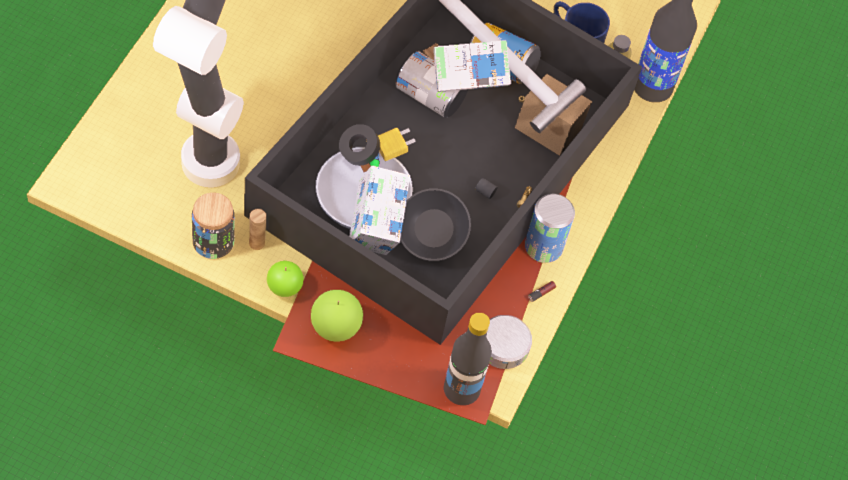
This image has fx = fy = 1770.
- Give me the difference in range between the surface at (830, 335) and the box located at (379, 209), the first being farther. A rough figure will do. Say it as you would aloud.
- three feet
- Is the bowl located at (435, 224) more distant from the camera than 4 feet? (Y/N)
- Y
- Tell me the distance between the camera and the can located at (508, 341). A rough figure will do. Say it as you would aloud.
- nine feet
